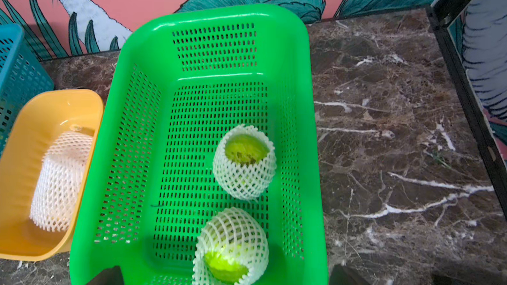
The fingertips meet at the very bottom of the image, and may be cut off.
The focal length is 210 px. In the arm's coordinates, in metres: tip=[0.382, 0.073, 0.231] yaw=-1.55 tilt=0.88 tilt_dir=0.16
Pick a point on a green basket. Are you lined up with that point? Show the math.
Green basket: pixel (217, 17)
Going straight down, the gripper lands at: (243, 268)
Offset right in the image ≈ -0.028 m
Offset up in the image ≈ 0.307 m
Image right, in the arm's axes = (cos(yaw), sin(yaw)) = (cos(-1.55), sin(-1.55)) = (0.021, -1.000)
Image up, in the arm's axes = (-sin(yaw), cos(yaw)) = (1.000, 0.021)
Move = offset right × image right + offset up × image up = -0.028 × (0.021, -1.000) + 0.307 × (1.000, 0.021) = (0.306, 0.034) m
Goal = tip + move = (0.382, 0.073) + (0.306, 0.034) = (0.688, 0.107) m
Distance to move = √(0.306² + 0.034²) = 0.308 m
Lined up (within 0.02 m)? 0.308 ≥ 0.02, so no
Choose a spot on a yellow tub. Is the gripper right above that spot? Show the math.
Yellow tub: pixel (1, 199)
Going straight down, the gripper lands at: (243, 268)
Offset right in the image ≈ -0.375 m
Offset up in the image ≈ 0.081 m
Image right, in the arm's axes = (cos(yaw), sin(yaw)) = (cos(-1.55), sin(-1.55)) = (0.021, -1.000)
Image up, in the arm's axes = (-sin(yaw), cos(yaw)) = (1.000, 0.021)
Move = offset right × image right + offset up × image up = -0.375 × (0.021, -1.000) + 0.081 × (1.000, 0.021) = (0.073, 0.377) m
Goal = tip + move = (0.382, 0.073) + (0.073, 0.377) = (0.455, 0.450) m
Distance to move = √(0.073² + 0.377²) = 0.384 m
Lined up (within 0.02 m)? 0.384 ≥ 0.02, so no
